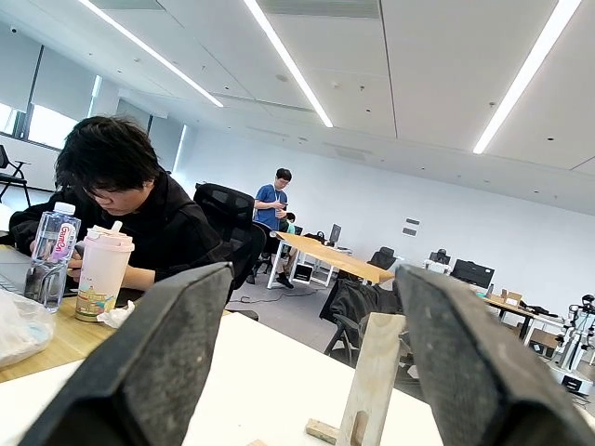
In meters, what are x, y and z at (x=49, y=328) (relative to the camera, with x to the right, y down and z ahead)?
(-0.439, 0.144, 0.478)

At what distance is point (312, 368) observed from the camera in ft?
2.095

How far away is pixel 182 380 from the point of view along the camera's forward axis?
0.222ft

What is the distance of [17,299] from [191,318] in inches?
23.98

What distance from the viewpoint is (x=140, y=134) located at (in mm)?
756

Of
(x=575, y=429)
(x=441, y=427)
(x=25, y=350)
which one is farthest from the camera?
(x=25, y=350)

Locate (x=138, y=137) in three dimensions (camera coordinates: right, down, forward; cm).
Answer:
(-44.7, -28.4, 74.8)

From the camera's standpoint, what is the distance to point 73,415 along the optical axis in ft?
0.154

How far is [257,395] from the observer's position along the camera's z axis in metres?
0.495

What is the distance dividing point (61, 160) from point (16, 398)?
0.594 meters

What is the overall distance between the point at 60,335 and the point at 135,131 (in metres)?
0.519

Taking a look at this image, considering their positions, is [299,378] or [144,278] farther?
[144,278]

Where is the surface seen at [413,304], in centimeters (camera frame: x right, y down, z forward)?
(3.0, 1.7, 8.0)

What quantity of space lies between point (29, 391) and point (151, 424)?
0.470 metres

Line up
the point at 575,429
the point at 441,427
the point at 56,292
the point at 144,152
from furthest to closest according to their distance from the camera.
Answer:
the point at 144,152, the point at 56,292, the point at 441,427, the point at 575,429

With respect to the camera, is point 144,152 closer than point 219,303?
No

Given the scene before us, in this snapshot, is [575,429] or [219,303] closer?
[575,429]

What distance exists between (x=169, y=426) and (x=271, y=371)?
560mm

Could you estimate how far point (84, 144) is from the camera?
68.5 cm

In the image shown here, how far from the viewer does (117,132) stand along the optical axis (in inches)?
28.07

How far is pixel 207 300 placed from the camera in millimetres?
79

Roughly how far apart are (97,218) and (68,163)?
23.9 centimetres

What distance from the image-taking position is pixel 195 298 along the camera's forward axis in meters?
0.073
